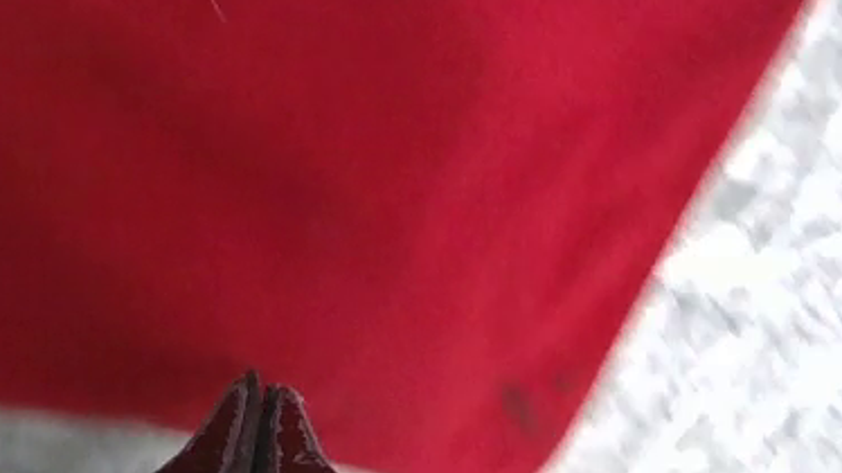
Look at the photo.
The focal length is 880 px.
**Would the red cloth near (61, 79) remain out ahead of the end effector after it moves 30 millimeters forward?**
yes

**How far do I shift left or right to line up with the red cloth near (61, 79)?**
My estimate is 36 millimeters left.

